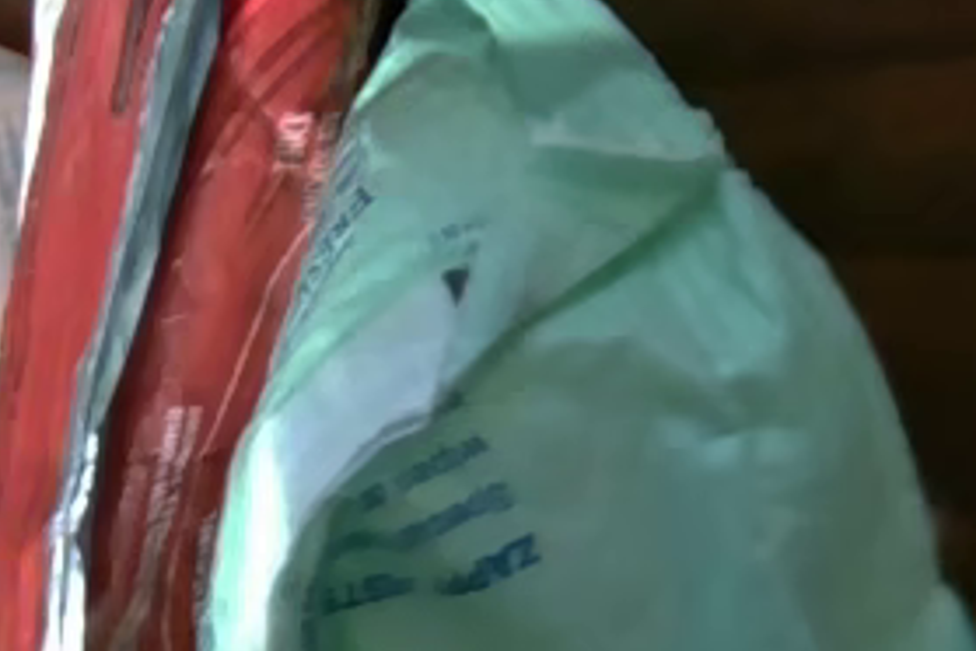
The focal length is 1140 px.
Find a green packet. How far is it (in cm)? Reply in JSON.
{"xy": [589, 638], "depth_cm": 6.5}
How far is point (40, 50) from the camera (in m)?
0.101
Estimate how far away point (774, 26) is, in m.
0.082
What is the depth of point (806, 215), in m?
0.086
